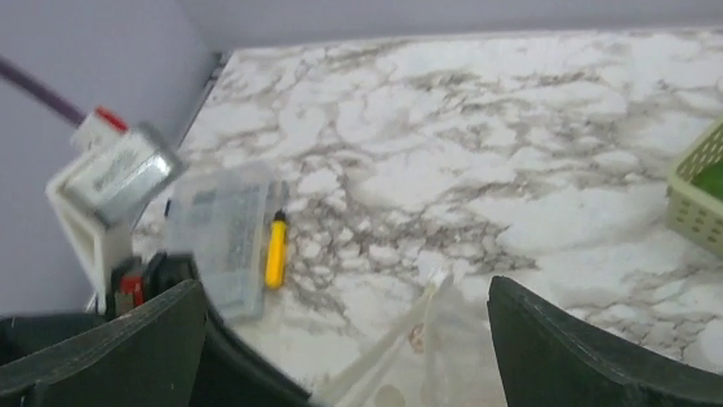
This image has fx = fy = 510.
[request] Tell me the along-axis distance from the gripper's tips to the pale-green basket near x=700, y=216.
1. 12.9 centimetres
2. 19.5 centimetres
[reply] 2.
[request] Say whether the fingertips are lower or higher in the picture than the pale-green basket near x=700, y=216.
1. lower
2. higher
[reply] 1.
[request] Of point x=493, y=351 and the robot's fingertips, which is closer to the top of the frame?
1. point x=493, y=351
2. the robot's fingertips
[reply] 2.
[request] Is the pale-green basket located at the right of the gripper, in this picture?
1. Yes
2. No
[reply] 1.
